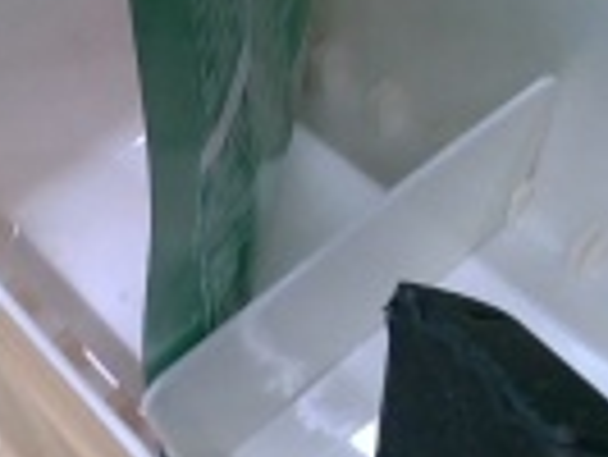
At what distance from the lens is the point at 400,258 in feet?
0.86

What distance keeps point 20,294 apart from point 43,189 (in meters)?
0.04

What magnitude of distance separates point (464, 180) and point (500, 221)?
0.133 feet

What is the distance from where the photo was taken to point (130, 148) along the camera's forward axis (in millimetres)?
324

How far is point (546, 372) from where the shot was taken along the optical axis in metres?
0.09

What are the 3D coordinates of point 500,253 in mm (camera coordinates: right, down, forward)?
(53, 7, 296)

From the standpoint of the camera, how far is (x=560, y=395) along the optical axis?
8.3 cm

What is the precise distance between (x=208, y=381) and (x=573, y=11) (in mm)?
117

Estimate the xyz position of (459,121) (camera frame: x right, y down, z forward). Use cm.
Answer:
(4.0, -2.9, 29.1)

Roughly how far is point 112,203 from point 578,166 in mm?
134

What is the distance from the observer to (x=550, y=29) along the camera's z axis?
0.822ft

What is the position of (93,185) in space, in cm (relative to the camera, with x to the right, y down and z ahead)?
(-6.8, -1.4, 31.6)

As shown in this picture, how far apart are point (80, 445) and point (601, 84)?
0.16 metres

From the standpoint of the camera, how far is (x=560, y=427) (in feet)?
0.25

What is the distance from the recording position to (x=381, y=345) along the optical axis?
0.28m

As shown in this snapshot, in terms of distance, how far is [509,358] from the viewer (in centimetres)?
8.9

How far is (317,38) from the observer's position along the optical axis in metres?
0.31
